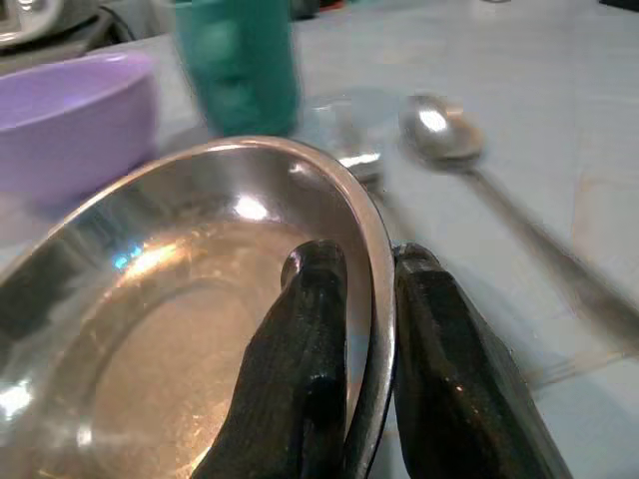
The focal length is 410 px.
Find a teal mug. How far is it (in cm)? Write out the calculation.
Position in the image: (241, 64)
Edges: (185, 68), (296, 68)
Size in pixels = 296 - 185 = 111 px
True size ≈ 6.7 cm
Depth = focal length · true size / size in pixels = 410 · 6.7 / 111 = 24.7 cm
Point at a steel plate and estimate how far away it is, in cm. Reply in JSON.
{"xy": [190, 329], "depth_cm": 15.0}
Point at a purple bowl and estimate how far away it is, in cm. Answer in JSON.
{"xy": [76, 126], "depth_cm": 21.1}
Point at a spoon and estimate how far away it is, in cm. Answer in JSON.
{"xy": [450, 141], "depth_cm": 22.1}
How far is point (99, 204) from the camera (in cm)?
17.0
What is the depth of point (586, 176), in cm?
20.4
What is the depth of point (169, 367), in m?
0.140
